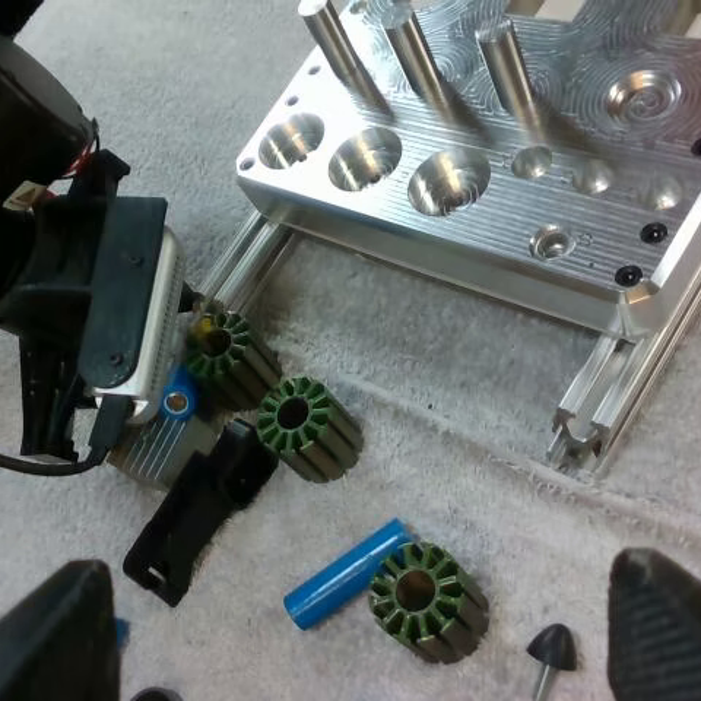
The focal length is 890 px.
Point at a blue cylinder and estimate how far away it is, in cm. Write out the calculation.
Position in the image: (343, 580)
Endpoints: (292, 616), (410, 533)
Size in the image = √((410 - 292)² + (616 - 533)²) = 144 px
Actual size ≈ 6.3 cm
Depth = focal length · actual size / size in the image = 890 · 6.3 / 144 = 38.9 cm
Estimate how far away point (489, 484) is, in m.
0.40
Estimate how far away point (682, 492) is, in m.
0.36
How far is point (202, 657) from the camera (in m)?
0.42
